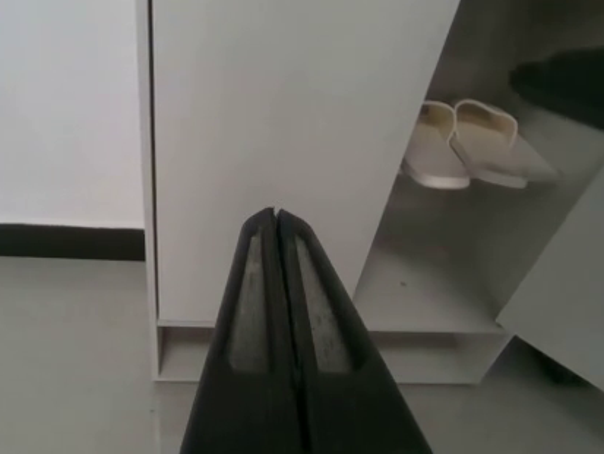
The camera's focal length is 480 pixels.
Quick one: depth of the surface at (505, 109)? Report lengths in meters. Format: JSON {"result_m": 0.805}
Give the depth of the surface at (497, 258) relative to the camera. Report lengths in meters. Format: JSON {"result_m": 0.792}
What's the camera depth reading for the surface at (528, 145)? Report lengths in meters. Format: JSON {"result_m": 0.731}
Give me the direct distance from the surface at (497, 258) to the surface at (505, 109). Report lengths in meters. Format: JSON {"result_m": 0.234}
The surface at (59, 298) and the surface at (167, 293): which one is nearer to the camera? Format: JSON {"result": "surface at (167, 293)"}
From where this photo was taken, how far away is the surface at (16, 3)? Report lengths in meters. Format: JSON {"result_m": 0.605}
